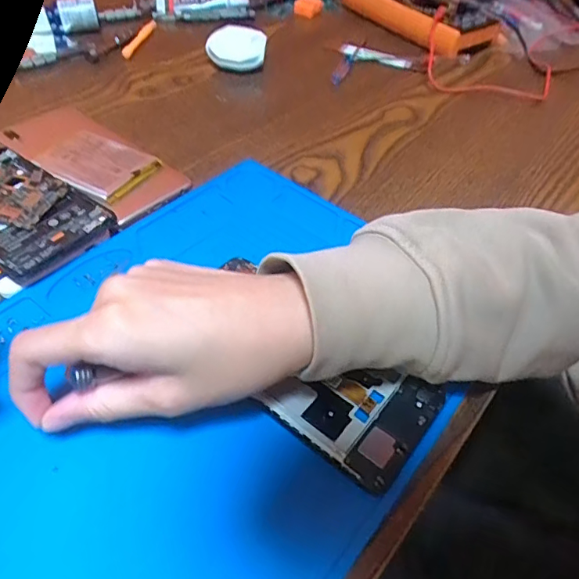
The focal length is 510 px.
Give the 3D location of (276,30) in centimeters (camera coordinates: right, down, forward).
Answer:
(-1.5, -30.2, 59.2)

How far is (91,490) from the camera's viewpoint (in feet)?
0.739

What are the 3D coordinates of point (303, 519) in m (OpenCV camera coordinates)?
(0.006, 0.103, 0.226)

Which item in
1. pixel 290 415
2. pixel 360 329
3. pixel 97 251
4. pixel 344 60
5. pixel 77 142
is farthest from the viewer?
pixel 344 60

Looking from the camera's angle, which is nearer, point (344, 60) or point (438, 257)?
point (438, 257)

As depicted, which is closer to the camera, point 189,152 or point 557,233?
point 557,233

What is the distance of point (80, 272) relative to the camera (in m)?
0.310

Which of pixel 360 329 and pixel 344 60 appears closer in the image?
pixel 360 329

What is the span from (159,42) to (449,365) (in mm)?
480

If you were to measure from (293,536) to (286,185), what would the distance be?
249 millimetres

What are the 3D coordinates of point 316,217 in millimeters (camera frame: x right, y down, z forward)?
(19, -52, 362)

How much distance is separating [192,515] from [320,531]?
0.057 meters

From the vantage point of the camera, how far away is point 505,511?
49.6 cm

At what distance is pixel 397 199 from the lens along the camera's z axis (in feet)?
1.265

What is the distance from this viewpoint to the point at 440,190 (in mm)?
398

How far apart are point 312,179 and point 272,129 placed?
0.265 feet

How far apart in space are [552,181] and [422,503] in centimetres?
29.5

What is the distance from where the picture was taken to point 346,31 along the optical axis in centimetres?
62.8

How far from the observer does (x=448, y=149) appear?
43.4cm

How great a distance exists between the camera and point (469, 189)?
0.405 metres

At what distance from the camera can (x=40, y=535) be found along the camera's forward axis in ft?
0.696

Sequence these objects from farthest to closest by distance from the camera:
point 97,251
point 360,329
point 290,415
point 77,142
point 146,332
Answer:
point 77,142 > point 97,251 > point 290,415 > point 360,329 > point 146,332

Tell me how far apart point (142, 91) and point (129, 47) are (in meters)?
0.086
